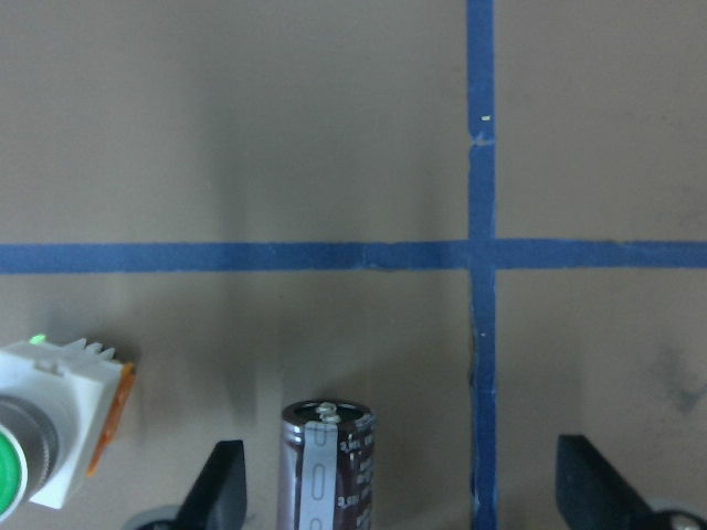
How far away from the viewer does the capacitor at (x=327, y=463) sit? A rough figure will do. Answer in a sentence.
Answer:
From where the picture was taken, the capacitor at (x=327, y=463) is about 6 inches away.
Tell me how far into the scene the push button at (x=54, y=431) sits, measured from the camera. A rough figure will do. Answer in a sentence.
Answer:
From the viewpoint of this photo, the push button at (x=54, y=431) is 5 inches away.
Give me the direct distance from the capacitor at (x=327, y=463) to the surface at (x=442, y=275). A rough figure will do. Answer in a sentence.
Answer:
A string stretched from the capacitor at (x=327, y=463) to the surface at (x=442, y=275) would measure 3 inches.
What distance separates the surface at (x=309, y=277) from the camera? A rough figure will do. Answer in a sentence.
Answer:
The estimated depth of the surface at (x=309, y=277) from the camera is 7 inches.
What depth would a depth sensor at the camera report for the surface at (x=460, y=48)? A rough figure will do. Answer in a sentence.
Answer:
The depth of the surface at (x=460, y=48) is 7 inches.
